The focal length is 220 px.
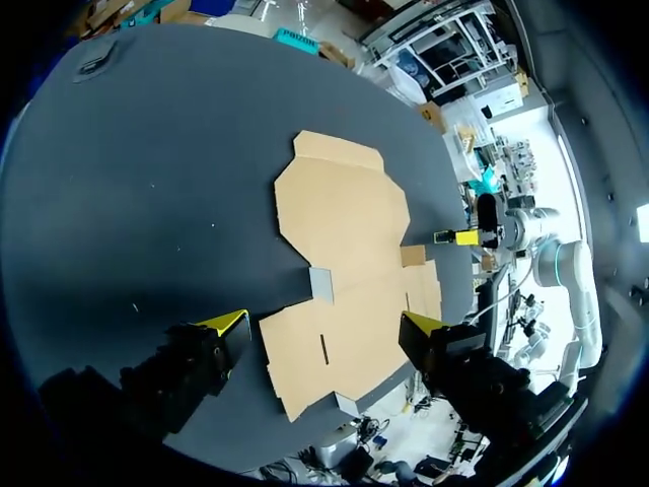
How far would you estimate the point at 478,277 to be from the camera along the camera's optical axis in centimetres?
199.3

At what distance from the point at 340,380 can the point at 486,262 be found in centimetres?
448.0

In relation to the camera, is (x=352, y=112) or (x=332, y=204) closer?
(x=332, y=204)

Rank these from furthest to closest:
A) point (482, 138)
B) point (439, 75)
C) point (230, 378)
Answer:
point (439, 75)
point (482, 138)
point (230, 378)

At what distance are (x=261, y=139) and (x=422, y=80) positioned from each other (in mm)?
3416

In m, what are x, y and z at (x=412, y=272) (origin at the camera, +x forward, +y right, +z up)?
(0.375, 0.161, -0.064)

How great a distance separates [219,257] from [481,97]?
4251 millimetres

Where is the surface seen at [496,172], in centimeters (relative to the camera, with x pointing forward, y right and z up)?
(305.0, 330.7, 127.3)

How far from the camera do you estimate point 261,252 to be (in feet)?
0.71

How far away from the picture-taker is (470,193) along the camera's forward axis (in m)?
1.34

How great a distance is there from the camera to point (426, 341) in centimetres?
7.4

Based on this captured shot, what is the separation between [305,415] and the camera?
20.6 cm

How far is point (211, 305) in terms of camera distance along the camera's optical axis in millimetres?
176

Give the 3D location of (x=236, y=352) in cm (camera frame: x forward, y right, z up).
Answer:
(8.5, -4.3, -5.4)

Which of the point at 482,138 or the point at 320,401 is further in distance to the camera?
the point at 482,138

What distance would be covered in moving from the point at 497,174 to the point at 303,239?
4.54 metres

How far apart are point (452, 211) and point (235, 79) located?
2.111 ft

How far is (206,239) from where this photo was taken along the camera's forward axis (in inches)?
7.21

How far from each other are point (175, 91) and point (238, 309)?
0.888ft

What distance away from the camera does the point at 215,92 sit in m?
0.20

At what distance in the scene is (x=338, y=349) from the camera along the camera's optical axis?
0.25 metres

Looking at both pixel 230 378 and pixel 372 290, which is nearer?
pixel 230 378

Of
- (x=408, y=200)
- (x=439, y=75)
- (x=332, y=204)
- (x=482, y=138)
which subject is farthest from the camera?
(x=439, y=75)
